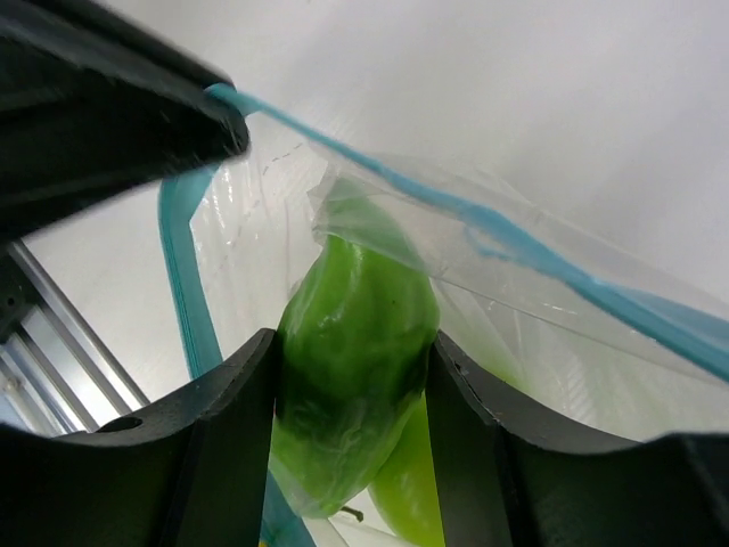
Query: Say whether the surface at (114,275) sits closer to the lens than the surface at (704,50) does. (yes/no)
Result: no
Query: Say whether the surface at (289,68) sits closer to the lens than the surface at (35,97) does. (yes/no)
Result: no
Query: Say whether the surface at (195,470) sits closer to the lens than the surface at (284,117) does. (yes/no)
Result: yes
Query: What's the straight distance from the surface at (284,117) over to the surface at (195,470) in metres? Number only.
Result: 0.251
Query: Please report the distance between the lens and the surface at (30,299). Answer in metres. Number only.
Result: 0.332
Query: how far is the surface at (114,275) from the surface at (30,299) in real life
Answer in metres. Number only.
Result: 0.076
